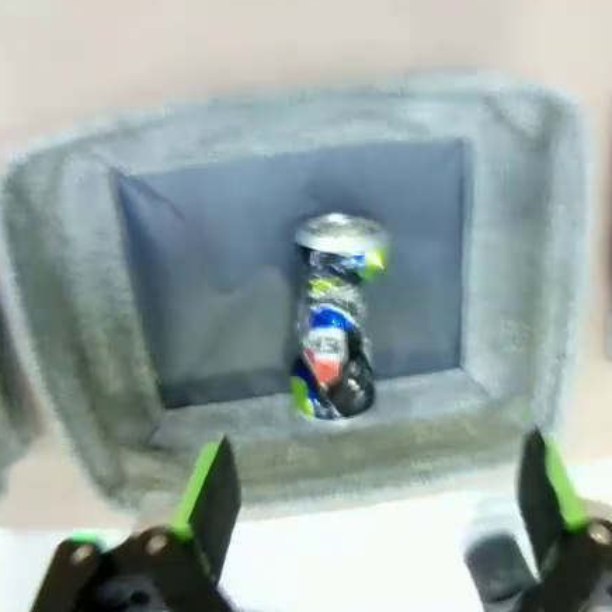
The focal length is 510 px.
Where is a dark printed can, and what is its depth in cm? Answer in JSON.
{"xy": [344, 246], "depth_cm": 25.3}
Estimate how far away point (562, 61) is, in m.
0.268
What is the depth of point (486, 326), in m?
0.322
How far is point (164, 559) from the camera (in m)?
0.091
